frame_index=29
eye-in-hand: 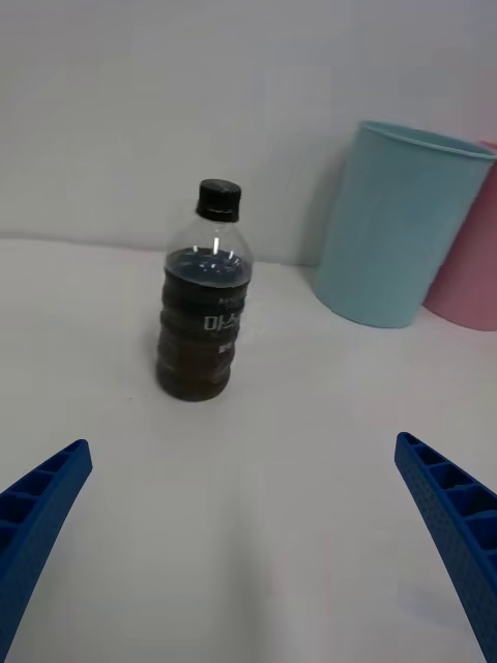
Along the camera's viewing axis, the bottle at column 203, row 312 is 0.31 metres out.
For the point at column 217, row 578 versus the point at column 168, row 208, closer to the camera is the point at column 217, row 578.
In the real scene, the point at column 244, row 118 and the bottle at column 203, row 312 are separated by 0.34 metres, point to point.
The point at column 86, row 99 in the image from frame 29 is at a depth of 0.49 metres.
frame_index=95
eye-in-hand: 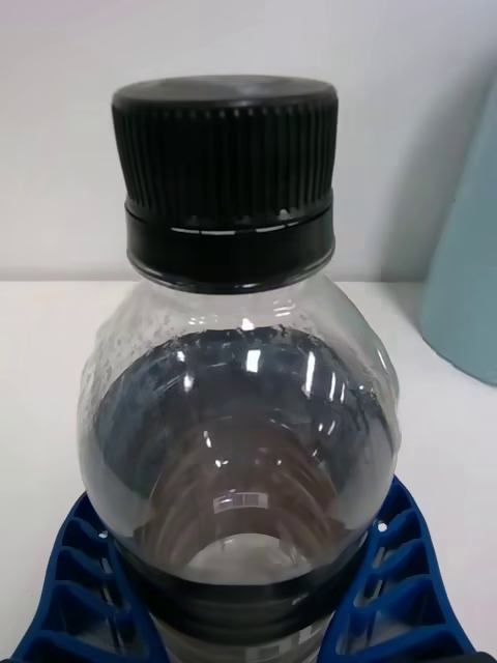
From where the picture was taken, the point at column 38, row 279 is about 0.38 metres away.
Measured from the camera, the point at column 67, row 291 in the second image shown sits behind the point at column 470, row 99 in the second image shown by 0.06 metres.
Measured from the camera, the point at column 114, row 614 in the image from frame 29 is 0.20 metres away.
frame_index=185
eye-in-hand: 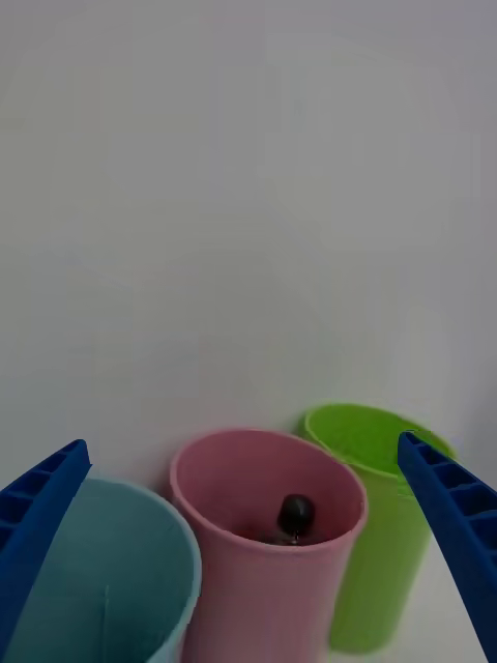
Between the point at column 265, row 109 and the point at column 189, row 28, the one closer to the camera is the point at column 189, row 28.
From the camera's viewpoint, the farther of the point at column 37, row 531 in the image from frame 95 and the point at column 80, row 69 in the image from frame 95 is the point at column 80, row 69 in the image from frame 95.
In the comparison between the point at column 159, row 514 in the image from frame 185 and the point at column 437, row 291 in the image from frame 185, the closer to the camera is the point at column 159, row 514 in the image from frame 185.
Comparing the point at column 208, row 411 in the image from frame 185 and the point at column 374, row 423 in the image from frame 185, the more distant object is the point at column 374, row 423 in the image from frame 185.
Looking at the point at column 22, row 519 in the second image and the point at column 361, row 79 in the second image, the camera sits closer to the point at column 22, row 519 in the second image.
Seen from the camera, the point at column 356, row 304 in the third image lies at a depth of 0.49 metres.
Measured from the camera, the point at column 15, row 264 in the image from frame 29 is 0.51 metres away.
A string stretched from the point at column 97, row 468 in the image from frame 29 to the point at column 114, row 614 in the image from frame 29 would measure 0.10 metres.
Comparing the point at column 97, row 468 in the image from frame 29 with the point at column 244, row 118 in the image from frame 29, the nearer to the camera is the point at column 97, row 468 in the image from frame 29.
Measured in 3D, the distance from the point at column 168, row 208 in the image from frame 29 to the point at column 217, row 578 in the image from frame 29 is 0.48 metres.
